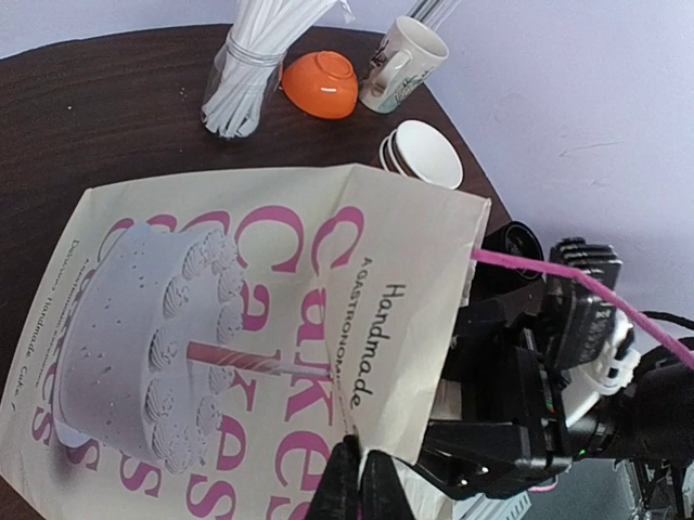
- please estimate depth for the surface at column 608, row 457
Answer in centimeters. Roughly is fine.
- It's 18 centimeters away.
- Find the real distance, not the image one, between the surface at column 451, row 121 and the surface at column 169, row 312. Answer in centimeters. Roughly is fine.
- Roughly 64 centimeters.
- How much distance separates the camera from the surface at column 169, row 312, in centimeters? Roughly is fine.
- It's about 14 centimeters away.
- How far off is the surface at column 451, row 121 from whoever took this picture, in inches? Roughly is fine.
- The camera is 25 inches from the surface at column 451, row 121.
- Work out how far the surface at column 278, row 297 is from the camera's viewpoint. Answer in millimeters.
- I'd estimate 151 millimeters.
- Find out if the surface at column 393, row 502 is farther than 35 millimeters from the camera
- Yes
